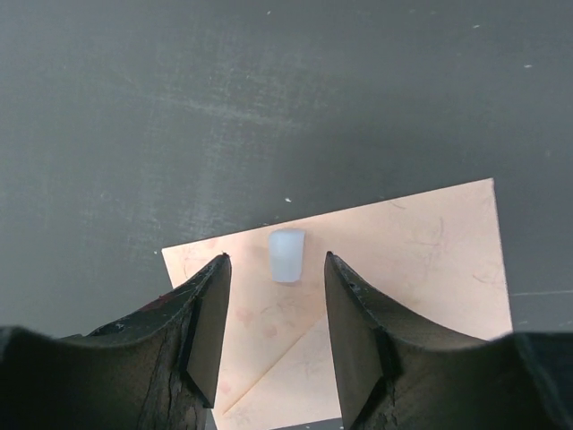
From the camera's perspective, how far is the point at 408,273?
6.58 inches

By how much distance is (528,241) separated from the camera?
0.16 metres

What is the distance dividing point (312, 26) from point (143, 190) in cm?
10.9

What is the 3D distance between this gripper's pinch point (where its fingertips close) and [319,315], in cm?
4.4

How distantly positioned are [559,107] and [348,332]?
139 millimetres

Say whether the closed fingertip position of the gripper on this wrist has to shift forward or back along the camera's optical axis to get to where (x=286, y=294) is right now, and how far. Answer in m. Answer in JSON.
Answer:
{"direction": "forward", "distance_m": 0.025}

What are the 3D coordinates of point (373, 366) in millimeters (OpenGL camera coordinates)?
(17, -29, -68)

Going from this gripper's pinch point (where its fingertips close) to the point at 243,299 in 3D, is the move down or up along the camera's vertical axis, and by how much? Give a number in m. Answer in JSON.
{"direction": "down", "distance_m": 0.021}

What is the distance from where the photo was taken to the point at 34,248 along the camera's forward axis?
183mm

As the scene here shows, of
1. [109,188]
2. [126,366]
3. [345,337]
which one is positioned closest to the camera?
[126,366]

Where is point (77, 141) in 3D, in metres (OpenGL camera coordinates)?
(-0.102, 0.037, -0.169)

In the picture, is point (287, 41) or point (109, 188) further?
point (109, 188)

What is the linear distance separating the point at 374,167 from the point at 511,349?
0.13m

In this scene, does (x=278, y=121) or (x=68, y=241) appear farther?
(x=68, y=241)

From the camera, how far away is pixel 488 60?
148mm

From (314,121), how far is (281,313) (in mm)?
94

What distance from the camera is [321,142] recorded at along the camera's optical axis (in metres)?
0.16

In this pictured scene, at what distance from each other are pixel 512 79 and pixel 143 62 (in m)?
0.16

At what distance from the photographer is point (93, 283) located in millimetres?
184

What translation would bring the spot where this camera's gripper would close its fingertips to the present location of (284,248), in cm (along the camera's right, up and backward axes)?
(0.3, 0.6, -1.5)

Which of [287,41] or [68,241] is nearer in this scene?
[287,41]

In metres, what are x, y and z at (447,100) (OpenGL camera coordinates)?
(0.070, 0.051, -0.152)

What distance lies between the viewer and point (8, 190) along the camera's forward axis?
0.582 feet

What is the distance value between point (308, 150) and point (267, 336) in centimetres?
9.6

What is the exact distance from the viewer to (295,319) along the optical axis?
0.580 feet

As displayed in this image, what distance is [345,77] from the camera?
0.15 meters

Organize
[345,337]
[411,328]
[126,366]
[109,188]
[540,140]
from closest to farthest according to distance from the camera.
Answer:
[126,366], [411,328], [345,337], [540,140], [109,188]
